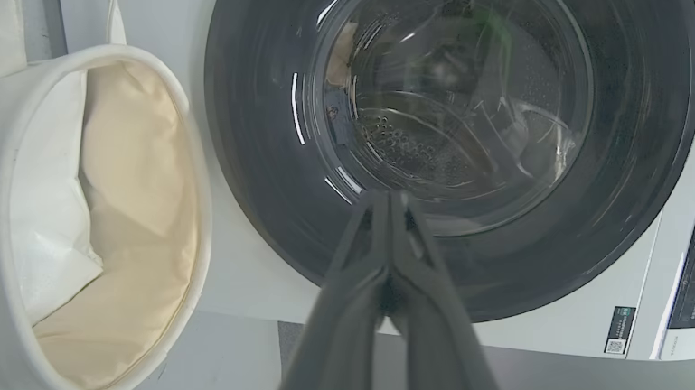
<question>Can you tell how far the spot at (467, 201) is from the camera in cm? Roughly is fine.</question>
<answer>48</answer>
<question>Can you tell how far the spot at (295, 187) is from the camera in cm? Roughly is fine.</question>
<answer>50</answer>
<question>Can you tell how far the door at (637, 66) is from the camera in cm? Roughly is fine.</question>
<answer>36</answer>
<question>Can you tell how far the spot at (524, 340) is from the camera in cm? Roughly is fine.</question>
<answer>50</answer>
<question>Can you tell how far the spot at (460, 190) is from the camera in cm? Roughly is fine.</question>
<answer>48</answer>
<question>Can you tell how far the spot at (248, 33) is from the camera in cm? Roughly is fine.</question>
<answer>45</answer>
<question>Would you say the spot at (267, 203) or the spot at (611, 246) is farther from the camera?</question>
<answer>spot at (267, 203)</answer>
